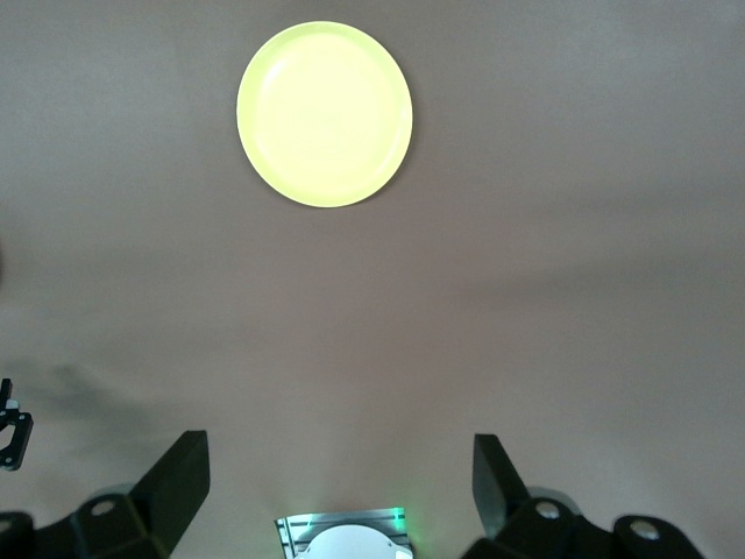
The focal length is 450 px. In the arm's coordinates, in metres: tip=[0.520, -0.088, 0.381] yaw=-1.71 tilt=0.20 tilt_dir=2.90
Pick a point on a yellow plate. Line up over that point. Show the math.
Yellow plate: at (324, 99)
Where the gripper would land: (369, 232)
Error right in the picture ≈ -0.045 m
Error up in the picture ≈ 0.144 m
Picture right, in the arm's axes = (cos(yaw), sin(yaw)) = (cos(-1.71), sin(-1.71)) = (-0.139, -0.990)
Picture up, in the arm's axes = (-sin(yaw), cos(yaw)) = (0.990, -0.139)
Move = error right * picture right + error up * picture up = -0.045 * (-0.139, -0.990) + 0.144 * (0.990, -0.139) = (0.149, 0.025) m
Target = tip + move = (0.520, -0.088) + (0.149, 0.025) = (0.669, -0.063) m
Distance to move = sqrt(0.149^2 + 0.025^2) = 0.151 m
Lined up before the move (within 0.02 m)? 0.151 >= 0.02, so no
